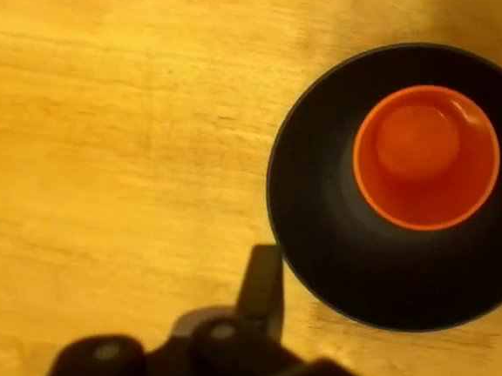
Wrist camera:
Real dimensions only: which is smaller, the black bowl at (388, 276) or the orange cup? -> the orange cup
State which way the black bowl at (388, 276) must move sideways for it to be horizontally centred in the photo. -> left
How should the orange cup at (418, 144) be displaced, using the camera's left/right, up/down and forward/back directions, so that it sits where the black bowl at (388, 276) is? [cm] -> left by 2.0 centimetres, then down by 8.8 centimetres, then forward by 0.3 centimetres
